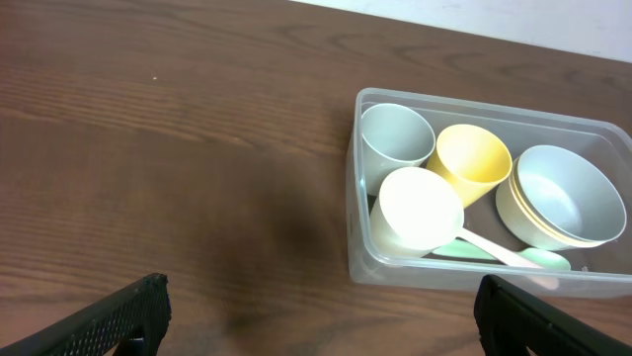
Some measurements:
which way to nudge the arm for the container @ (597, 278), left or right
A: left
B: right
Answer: B
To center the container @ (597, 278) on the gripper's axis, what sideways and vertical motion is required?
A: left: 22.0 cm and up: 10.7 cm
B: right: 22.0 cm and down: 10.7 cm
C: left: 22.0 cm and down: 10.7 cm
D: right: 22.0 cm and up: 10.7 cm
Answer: B
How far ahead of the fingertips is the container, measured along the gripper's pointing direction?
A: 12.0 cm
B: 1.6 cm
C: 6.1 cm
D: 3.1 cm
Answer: A
